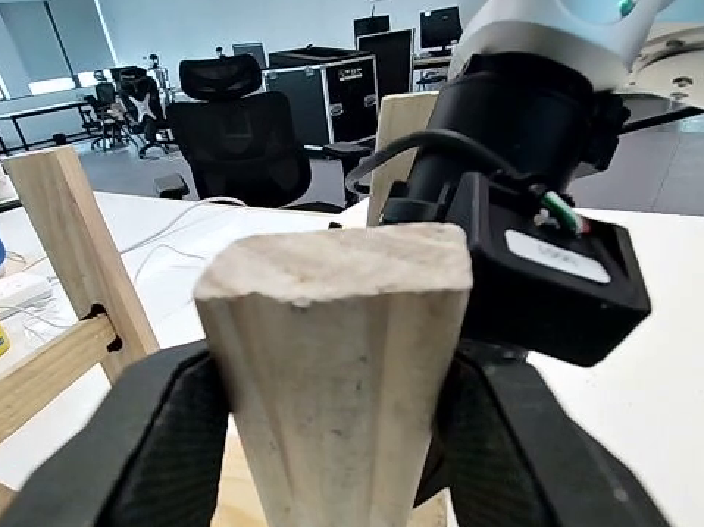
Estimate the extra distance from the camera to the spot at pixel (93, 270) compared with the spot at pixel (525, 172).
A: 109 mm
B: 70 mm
B
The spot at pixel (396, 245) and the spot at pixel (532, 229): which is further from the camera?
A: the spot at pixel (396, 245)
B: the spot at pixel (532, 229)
B
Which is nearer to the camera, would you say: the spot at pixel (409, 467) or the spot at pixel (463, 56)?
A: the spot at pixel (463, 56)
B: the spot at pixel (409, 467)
B
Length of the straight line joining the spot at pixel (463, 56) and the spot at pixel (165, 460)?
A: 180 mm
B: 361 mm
A
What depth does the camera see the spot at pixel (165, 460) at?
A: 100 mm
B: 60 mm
B
